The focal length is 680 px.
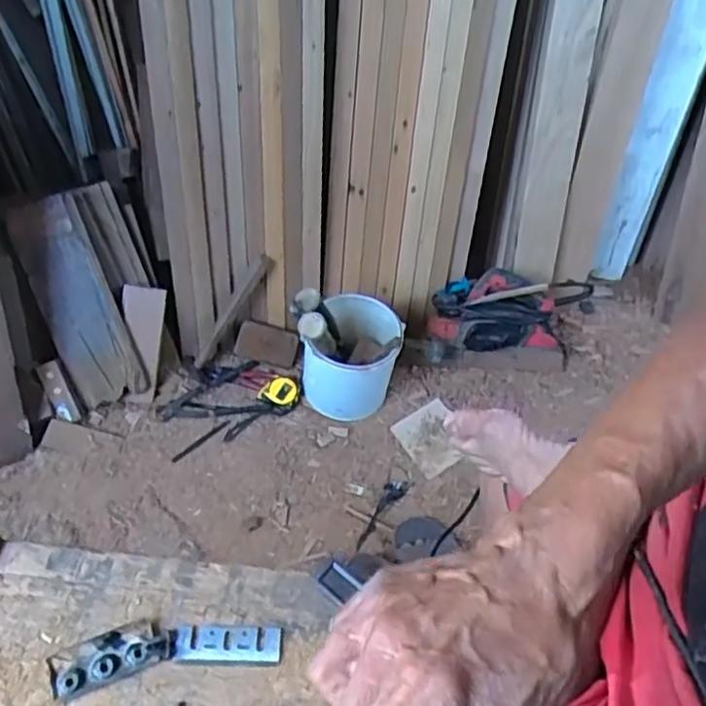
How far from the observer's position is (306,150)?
1172mm

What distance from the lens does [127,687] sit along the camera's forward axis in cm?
52.2

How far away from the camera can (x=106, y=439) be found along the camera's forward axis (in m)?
1.25

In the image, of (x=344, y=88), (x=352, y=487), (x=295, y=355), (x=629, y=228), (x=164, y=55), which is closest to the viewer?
(x=164, y=55)

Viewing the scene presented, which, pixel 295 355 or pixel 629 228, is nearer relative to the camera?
pixel 295 355

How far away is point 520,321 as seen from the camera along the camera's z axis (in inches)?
53.88

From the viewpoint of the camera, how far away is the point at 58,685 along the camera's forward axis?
1.700 feet

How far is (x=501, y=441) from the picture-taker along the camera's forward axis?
65.2 centimetres

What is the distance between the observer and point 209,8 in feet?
3.28

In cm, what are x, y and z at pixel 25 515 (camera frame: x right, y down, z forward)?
(-55.6, 27.7, 116.2)

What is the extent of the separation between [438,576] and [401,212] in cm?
110.5

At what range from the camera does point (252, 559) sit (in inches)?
47.18

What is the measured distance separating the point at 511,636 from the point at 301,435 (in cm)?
104.5

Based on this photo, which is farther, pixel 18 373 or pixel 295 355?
pixel 295 355

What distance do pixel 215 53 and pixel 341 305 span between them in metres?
0.48

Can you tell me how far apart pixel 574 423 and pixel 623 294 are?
0.44 meters

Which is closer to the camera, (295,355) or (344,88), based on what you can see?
(344,88)

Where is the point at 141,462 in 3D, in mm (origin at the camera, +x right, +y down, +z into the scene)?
(-386, 200, 1250)

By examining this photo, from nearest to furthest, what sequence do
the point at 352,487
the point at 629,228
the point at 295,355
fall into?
the point at 352,487 < the point at 295,355 < the point at 629,228

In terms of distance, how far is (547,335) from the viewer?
139.1 centimetres

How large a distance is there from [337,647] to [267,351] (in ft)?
3.62

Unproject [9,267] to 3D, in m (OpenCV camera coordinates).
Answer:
(-0.605, -0.150, 1.205)

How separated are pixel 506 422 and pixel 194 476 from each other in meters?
0.76
